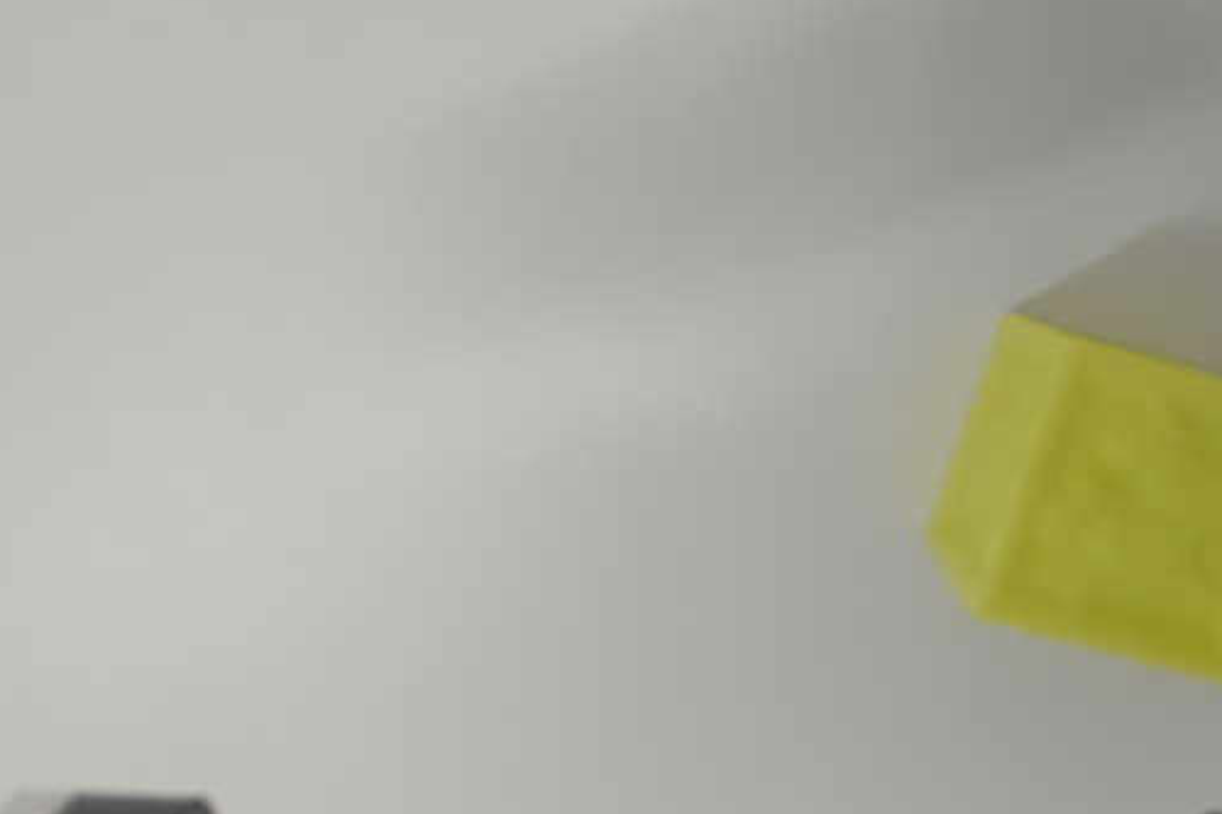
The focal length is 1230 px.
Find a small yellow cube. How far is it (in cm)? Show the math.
Pixel: (1127, 507)
Endpoints: (1089, 644), (1175, 366)
Span in the image = √((1175 - 1089)² + (644 - 366)²) = 291 px
True span ≈ 5.4 cm
Distance from the camera = focal length × true span / span in the image = 1230 × 5.4 / 291 = 22.8 cm
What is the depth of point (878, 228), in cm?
26.4
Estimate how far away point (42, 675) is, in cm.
28.9
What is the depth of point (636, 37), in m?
0.253
